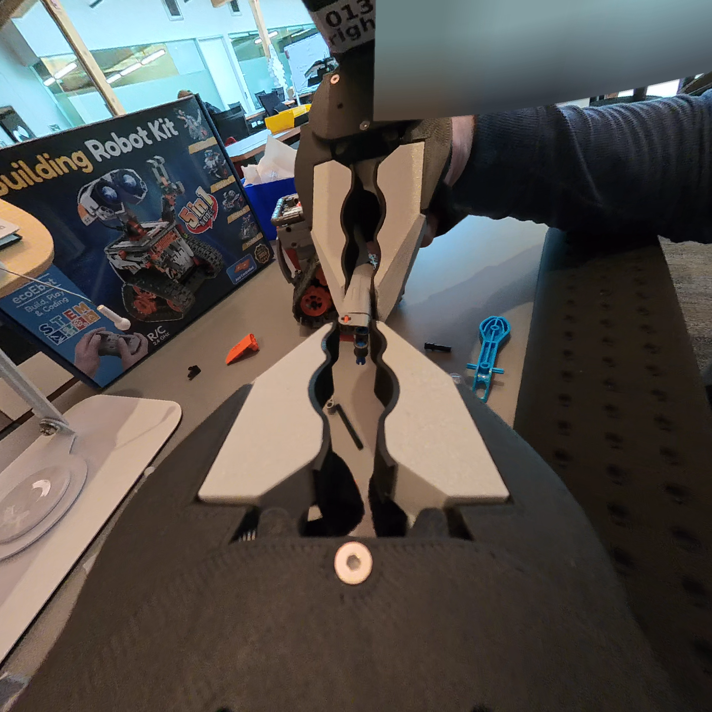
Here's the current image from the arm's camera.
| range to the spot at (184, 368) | 35.7 cm |
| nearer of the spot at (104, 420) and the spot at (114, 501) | the spot at (114, 501) |
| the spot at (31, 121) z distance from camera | 470.6 cm |
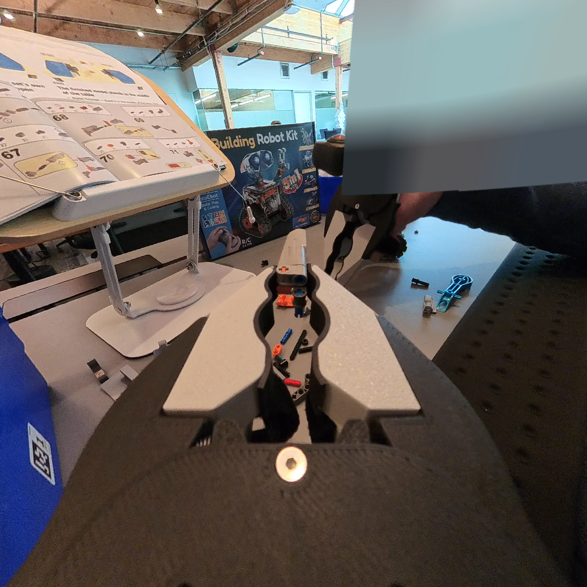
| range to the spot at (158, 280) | 46.3 cm |
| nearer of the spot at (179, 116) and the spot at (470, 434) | the spot at (470, 434) |
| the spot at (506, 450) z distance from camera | 15.9 cm |
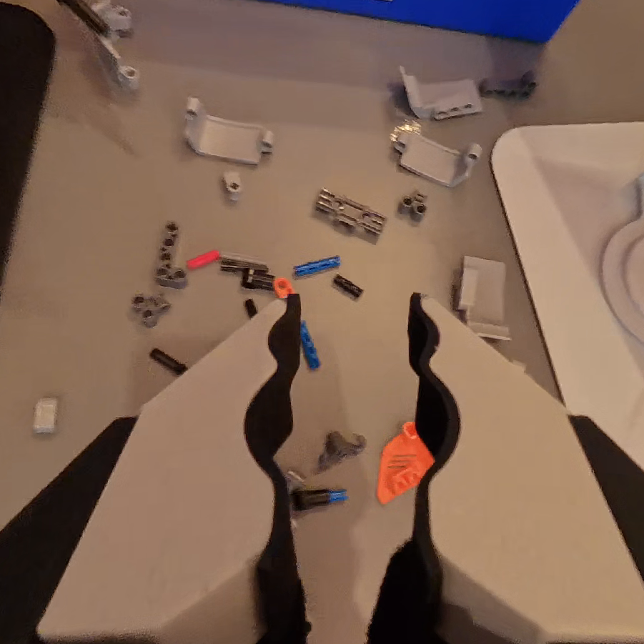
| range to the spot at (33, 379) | 26.1 cm |
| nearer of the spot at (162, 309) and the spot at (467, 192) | the spot at (162, 309) |
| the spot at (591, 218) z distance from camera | 33.1 cm |
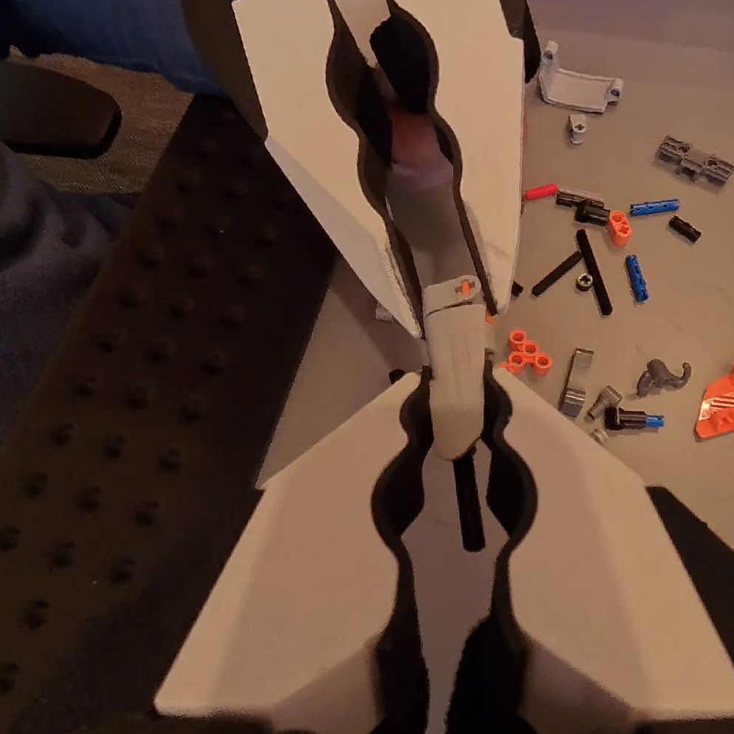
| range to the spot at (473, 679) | 20.6 cm |
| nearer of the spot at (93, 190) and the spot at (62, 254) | the spot at (62, 254) |
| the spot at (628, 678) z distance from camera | 5.9 cm |
